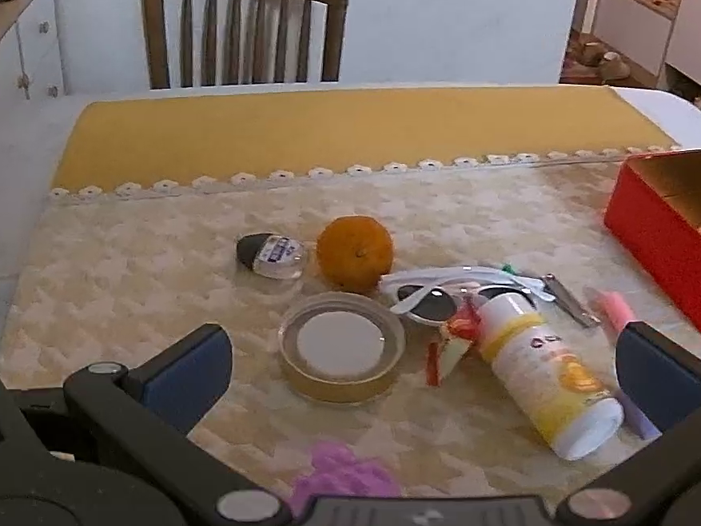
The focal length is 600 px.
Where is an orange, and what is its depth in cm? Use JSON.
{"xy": [352, 251], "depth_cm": 39.2}
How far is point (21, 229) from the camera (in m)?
0.414
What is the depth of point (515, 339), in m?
0.340
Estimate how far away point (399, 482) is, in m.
0.295
